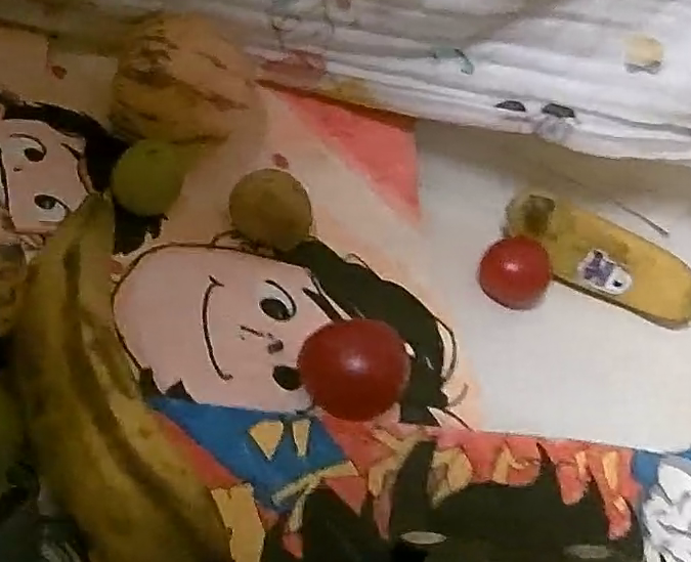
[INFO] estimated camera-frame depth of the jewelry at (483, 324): no jewelry in view
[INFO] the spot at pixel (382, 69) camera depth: 29.4 cm
